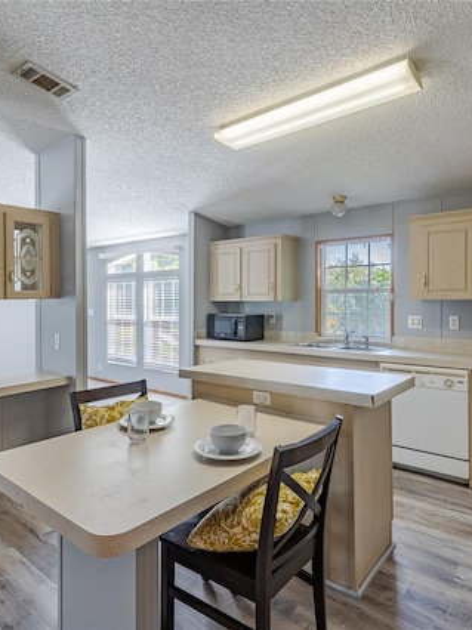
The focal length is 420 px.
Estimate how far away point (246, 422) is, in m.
1.72
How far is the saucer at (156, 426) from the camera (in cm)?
182.6
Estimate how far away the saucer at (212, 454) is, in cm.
150.5
